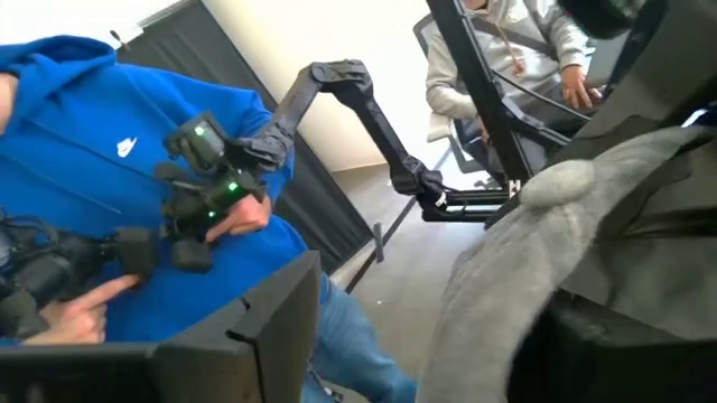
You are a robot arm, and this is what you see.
Is point [410, 294] more remote from the camera than point [352, 223]? -> No.
At what distance from the camera does point [115, 20] appear? (in metres) Reply in plain English. -> Measured from the camera, point [115, 20] is 2.16m away.
What's the depth of point [94, 174] in this frame? (in metres) Reply in plain English. -> Point [94, 174] is at a depth of 0.59m.
Any idea how far point [115, 20] is from point [352, 223]? (in metres) Reply in plain English. -> Going straight from point [115, 20] to point [352, 223] covers 1.97m.
Is it point [204, 67] or point [670, 239] that's farther from the camera? Reply in plain English. -> Out of point [204, 67] and point [670, 239], the one further from the camera is point [204, 67].
How far does the camera sit from point [668, 252]? (in metres) Reply in plain English. -> Point [668, 252] sits 0.10m from the camera.
Report the point-to-point distance between point [410, 294] and point [204, 67]. (in metres) Reply in plain English. -> The estimated distance from point [204, 67] to point [410, 294] is 1.91m.
